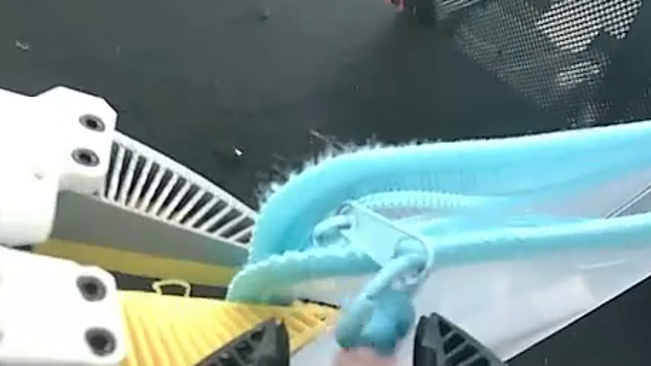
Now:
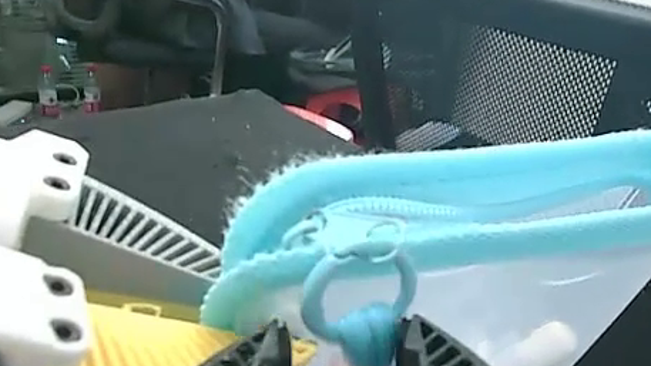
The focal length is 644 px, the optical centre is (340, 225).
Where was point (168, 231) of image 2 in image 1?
[198, 189]
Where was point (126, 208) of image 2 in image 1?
[155, 165]
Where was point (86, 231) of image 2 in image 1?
[115, 199]
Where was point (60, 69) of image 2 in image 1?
out of view
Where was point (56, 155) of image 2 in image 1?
[83, 119]
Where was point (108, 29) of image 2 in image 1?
out of view
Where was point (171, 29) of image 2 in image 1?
out of view
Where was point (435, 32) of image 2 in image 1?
out of view
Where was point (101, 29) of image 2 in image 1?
out of view
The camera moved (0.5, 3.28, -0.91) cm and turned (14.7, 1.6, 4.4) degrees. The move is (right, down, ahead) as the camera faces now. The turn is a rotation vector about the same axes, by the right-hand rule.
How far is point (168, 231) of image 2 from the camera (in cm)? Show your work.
Match in image 1: (198, 189)
Lens distortion: small
Without the rotation = (198, 189) rotated by (-14.7, -1.6, -4.4) degrees = (180, 368)
Disparity in y = 368 − 231 = 137 px
Pixels from centre = 368 − 225 = 143 px
Depth = (focal length × move down − pixels from centre × move ahead) / disparity = (644 × 3.28 − 143 × (-0.91)) / 137 = (2112.32 − (-130.13)) / 137 = 2242.45 / 137 = 16.4 cm
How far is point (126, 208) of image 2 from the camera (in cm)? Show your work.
Match in image 1: (155, 165)
Lens distortion: small
Without the rotation = (155, 165) rotated by (-14.7, -1.6, -4.4) degrees = (135, 347)
Disparity in y = 347 − 208 = 139 px
Pixels from centre = 347 − 225 = 122 px
Depth = (focal length × move down − pixels from centre × move ahead) / disparity = (644 × 3.28 − 122 × (-0.91)) / 139 = (2112.32 − (-111.02)) / 139 = 2223.34 / 139 = 16.0 cm
